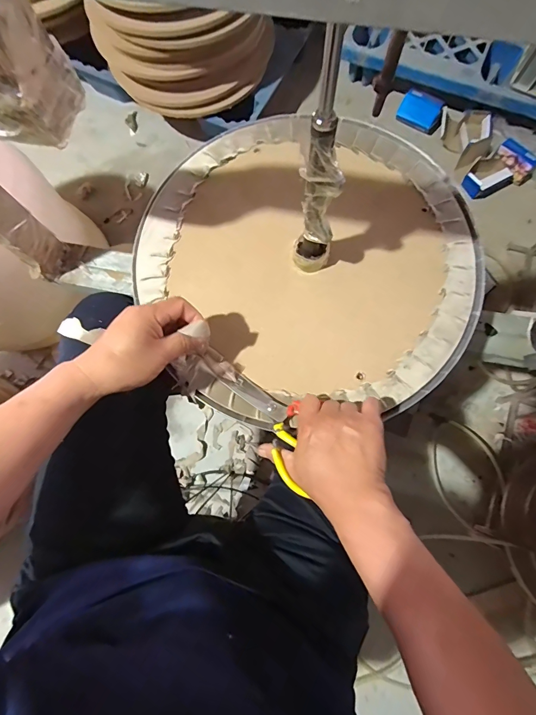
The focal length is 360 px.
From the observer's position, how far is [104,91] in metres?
1.266

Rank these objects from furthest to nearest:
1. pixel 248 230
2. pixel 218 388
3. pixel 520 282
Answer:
1. pixel 520 282
2. pixel 248 230
3. pixel 218 388

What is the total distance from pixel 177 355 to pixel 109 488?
24.1 centimetres

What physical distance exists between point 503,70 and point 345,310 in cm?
132.7

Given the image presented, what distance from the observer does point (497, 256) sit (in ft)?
3.712

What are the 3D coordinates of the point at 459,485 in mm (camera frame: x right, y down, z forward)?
(504, 338, 948)

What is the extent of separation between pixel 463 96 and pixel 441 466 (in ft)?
3.813

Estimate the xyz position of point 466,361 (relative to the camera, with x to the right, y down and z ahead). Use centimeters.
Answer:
(57.9, 1.2, 104.9)

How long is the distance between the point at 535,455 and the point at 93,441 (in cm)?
95.6

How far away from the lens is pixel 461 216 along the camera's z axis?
51.7 centimetres

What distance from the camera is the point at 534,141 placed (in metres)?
1.148

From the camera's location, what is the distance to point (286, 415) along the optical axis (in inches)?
17.31

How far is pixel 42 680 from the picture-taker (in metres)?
0.251

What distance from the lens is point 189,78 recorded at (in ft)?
3.555

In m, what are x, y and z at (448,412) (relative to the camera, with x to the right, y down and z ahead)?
(0.482, 0.146, 0.962)

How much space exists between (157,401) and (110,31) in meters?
1.106

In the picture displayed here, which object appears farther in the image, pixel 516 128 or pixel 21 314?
pixel 516 128

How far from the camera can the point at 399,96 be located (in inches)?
47.25

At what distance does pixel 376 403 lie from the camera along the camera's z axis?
0.394 m

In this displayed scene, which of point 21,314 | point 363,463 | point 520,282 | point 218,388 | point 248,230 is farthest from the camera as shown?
point 520,282

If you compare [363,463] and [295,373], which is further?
[295,373]

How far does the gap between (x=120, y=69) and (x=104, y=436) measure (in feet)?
3.895

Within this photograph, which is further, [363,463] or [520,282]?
[520,282]
